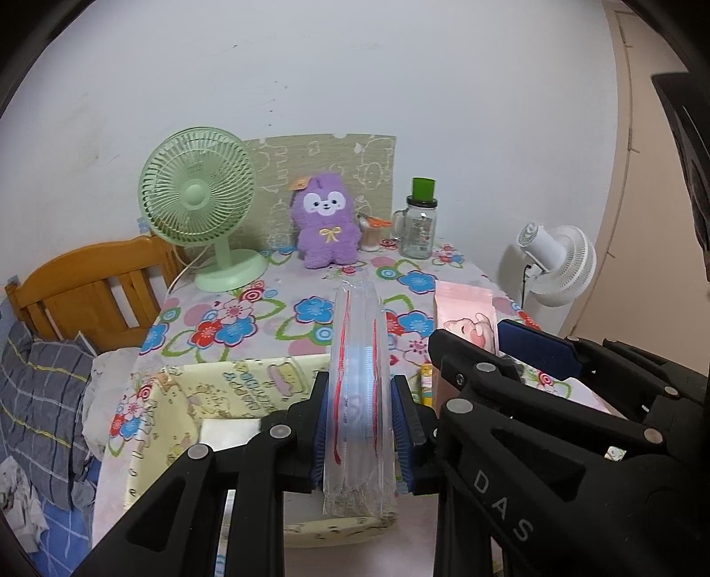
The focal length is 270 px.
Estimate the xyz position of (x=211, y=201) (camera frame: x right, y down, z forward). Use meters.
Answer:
(-0.240, -0.180, 0.380)

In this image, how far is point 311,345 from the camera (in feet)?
1.306

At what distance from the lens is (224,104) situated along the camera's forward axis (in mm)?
437

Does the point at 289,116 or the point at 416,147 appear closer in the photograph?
the point at 289,116

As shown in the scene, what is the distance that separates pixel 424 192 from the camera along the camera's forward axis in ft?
1.818

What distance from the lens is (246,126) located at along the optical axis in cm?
48.9

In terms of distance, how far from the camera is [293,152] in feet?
1.833

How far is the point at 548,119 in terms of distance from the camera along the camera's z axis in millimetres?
583

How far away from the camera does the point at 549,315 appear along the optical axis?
46.09 inches

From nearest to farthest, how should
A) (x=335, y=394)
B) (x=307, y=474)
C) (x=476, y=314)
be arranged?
(x=307, y=474) < (x=335, y=394) < (x=476, y=314)

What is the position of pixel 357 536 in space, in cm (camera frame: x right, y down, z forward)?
(0.0, 14.1, 12.7)

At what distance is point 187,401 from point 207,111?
612 millimetres

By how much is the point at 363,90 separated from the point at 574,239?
76.2 cm

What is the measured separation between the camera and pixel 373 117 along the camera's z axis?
1.786 feet

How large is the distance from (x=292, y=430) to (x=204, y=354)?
14.41 inches

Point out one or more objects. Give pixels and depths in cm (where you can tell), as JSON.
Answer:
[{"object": "yellow box", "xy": [186, 400], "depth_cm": 23.7}, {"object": "clear pack", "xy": [358, 390]}]

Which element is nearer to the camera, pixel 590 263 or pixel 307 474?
pixel 307 474

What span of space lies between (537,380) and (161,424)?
47.1 cm
